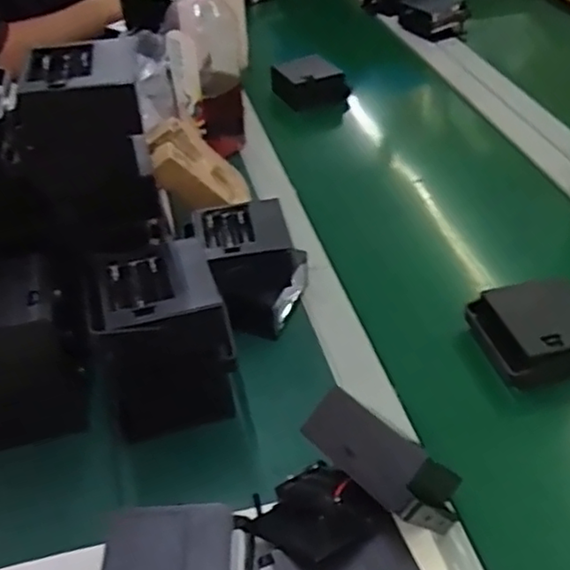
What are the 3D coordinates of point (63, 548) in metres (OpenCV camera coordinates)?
(-0.153, 0.182, 0.457)

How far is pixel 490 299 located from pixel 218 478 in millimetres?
283

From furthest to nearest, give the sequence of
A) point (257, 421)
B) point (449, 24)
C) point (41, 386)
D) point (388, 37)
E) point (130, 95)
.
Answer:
point (388, 37)
point (449, 24)
point (257, 421)
point (41, 386)
point (130, 95)

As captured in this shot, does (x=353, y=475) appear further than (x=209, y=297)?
No

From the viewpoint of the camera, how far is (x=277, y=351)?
60.5 centimetres

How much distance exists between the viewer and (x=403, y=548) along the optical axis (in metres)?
0.400

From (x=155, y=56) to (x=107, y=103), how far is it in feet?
1.261

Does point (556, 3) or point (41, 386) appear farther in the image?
point (556, 3)

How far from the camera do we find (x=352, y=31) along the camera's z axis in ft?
4.277

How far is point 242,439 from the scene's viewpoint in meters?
0.544

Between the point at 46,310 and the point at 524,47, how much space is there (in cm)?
143.1

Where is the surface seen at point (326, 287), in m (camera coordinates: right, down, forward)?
(0.041, 0.002, 0.654)

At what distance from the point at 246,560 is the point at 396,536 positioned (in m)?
0.106

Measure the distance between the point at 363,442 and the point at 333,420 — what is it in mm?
26

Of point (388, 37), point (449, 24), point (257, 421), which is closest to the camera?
point (257, 421)

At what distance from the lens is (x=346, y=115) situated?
39.71 inches

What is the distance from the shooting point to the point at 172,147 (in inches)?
26.16

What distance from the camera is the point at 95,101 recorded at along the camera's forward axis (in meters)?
0.461

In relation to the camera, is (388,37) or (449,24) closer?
(449,24)

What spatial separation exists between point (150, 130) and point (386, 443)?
0.450 metres

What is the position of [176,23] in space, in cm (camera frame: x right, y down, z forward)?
(-12.6, -30.3, 77.3)

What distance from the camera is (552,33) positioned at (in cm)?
150.5

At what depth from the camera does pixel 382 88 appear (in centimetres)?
142.3
